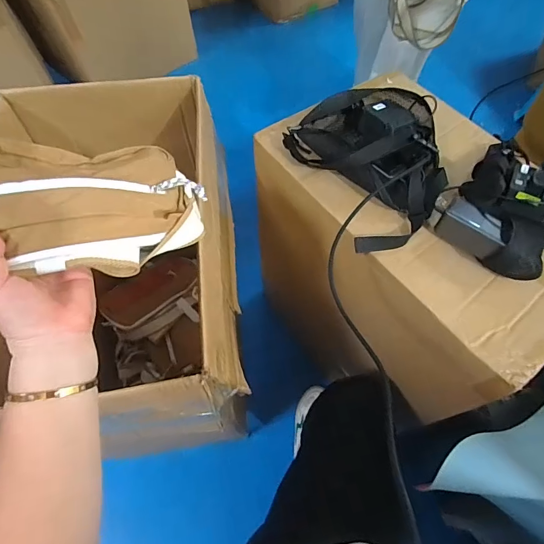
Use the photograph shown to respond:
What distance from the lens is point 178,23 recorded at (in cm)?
174.0

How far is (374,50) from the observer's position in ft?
4.318

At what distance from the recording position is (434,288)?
0.555 meters

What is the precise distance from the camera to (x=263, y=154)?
0.696 metres

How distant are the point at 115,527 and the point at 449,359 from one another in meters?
0.921

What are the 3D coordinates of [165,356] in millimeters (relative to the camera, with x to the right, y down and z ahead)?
(-284, 227, 1033)

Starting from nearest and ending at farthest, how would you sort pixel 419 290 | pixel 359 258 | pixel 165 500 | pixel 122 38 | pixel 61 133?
pixel 419 290 → pixel 359 258 → pixel 61 133 → pixel 165 500 → pixel 122 38

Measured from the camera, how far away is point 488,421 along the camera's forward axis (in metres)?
0.974

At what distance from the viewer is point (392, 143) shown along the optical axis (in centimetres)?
60.0

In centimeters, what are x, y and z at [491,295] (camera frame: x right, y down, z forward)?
(34.6, 3.7, 55.9)

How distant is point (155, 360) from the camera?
40.63 inches

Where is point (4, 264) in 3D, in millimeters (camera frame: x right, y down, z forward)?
(-224, -7, 326)

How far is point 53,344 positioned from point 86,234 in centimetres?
10.0

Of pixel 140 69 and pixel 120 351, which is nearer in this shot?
pixel 120 351

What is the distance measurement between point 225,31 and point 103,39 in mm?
973

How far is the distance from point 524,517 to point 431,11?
4.207 ft

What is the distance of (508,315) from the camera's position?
0.529 meters

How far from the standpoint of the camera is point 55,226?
0.343m

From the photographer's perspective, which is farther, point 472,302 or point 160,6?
point 160,6

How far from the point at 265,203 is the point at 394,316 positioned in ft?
1.240

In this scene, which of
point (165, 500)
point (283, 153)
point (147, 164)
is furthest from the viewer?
point (165, 500)

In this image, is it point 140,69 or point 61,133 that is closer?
point 61,133

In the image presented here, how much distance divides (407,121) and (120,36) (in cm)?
153.1
